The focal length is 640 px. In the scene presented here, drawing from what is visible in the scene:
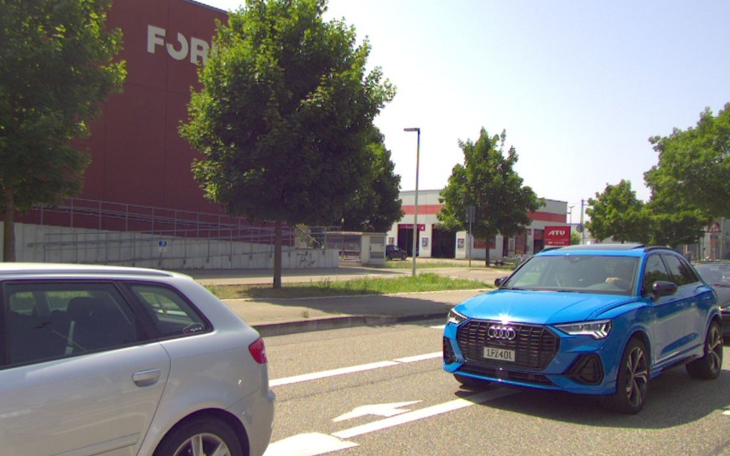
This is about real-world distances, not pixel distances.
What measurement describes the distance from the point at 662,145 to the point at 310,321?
35285mm

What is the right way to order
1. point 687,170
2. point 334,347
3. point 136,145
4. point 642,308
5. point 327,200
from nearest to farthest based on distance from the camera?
point 642,308
point 334,347
point 327,200
point 136,145
point 687,170

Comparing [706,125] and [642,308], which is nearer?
[642,308]

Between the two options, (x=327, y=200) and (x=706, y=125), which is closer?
(x=327, y=200)

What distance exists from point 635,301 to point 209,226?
999 inches

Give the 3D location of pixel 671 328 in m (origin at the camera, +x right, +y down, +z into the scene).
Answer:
(3.13, 1.01, 7.20)

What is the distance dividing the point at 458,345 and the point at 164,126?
24140mm

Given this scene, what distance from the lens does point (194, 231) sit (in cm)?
2936

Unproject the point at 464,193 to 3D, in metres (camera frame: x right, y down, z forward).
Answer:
(5.98, -2.04, 41.13)

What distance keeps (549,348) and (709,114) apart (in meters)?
40.2

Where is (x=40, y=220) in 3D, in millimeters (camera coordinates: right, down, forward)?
(-12794, -315, 23711)

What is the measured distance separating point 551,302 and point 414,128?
61.6 ft

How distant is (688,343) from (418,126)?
17.9 metres

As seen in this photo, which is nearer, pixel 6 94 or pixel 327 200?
pixel 6 94

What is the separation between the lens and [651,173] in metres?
41.0

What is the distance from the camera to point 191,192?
2919 cm

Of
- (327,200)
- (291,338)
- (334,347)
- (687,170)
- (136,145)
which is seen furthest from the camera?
(687,170)

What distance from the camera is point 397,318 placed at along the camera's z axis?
14273 millimetres

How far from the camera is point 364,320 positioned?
13.5 m

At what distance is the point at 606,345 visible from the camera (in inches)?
242

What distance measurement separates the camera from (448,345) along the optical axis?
7.09 metres

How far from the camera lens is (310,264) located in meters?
30.7

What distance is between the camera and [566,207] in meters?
83.6
